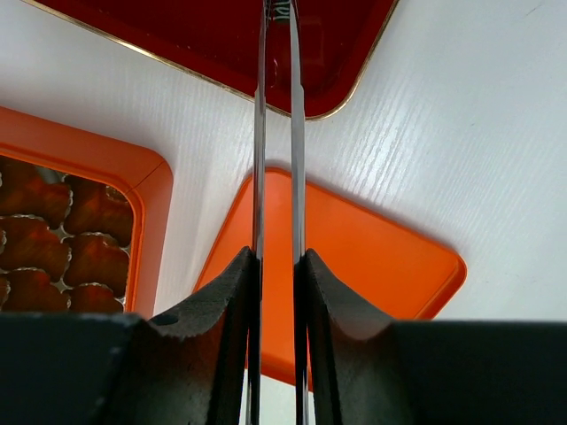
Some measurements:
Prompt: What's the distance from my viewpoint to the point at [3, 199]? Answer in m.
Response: Roughly 0.210 metres.

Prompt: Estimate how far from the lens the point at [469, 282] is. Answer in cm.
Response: 27.8 centimetres, roughly.

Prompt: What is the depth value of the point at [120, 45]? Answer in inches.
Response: I'd estimate 8.2 inches.

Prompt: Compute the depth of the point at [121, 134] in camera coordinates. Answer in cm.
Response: Maybe 23.4 centimetres.

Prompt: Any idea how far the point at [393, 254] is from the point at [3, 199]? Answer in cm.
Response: roughly 26.5 centimetres

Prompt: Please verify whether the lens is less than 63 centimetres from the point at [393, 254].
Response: Yes

